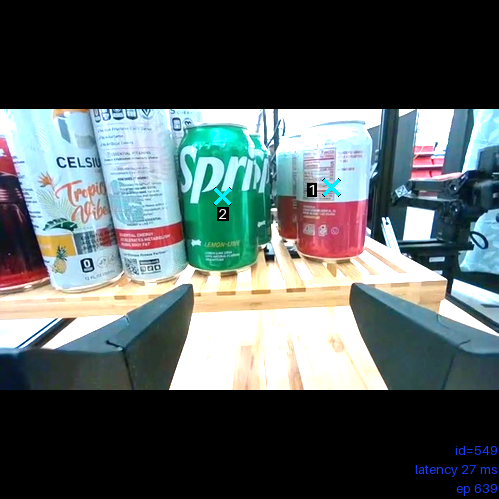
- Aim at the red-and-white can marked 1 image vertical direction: up
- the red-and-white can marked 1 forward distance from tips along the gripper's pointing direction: 12.5 cm
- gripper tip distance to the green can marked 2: 11.2 cm
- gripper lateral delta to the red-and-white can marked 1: 5.8 cm right
